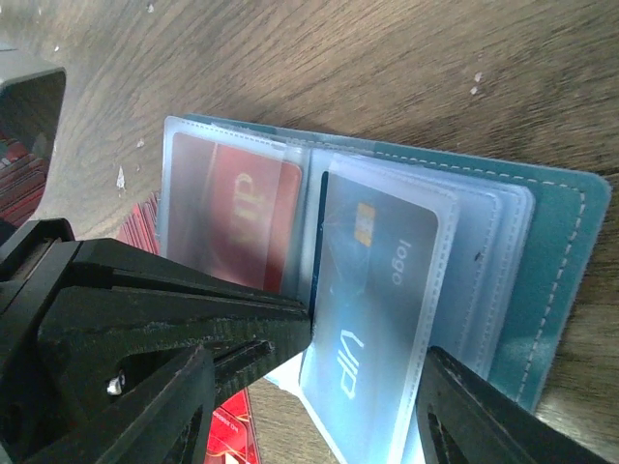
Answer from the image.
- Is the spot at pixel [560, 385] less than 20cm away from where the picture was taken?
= yep
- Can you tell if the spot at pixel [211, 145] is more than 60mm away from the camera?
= yep
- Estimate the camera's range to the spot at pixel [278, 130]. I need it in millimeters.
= 143
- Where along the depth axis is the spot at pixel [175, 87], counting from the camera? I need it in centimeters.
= 19.8
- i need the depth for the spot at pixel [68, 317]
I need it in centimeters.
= 9.6
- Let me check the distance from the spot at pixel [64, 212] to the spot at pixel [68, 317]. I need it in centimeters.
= 32.3
